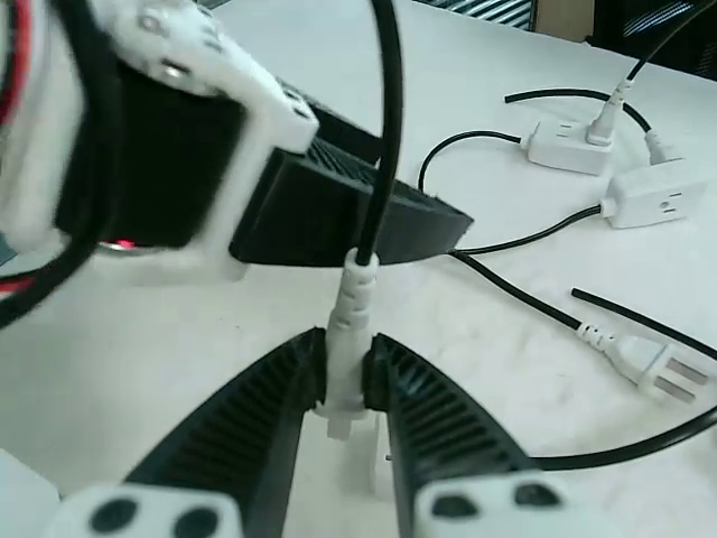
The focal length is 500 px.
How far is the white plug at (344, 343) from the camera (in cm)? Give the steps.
Actual size ≈ 1.1 cm
Edges: (324, 341), (370, 347)
Size in the image = √((370 − 324)² + (347 − 341)²) = 46 px
Distance from the camera = focal length × actual size ÷ size in the image = 500 × 1.1 ÷ 46 = 12.0 cm
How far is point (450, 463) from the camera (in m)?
0.085
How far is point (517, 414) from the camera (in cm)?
21.8
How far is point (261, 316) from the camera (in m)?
0.271
